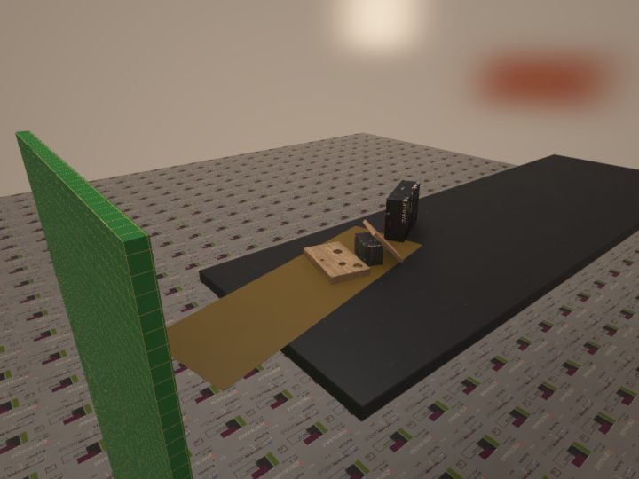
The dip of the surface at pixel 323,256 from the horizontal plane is 0 deg.
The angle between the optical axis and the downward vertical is 66 deg.
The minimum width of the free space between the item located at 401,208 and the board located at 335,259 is 5.1 inches.
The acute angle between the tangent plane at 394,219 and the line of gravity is 0 deg.
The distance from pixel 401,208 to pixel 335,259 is 9.0 inches.
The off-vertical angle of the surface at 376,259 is 0 deg.
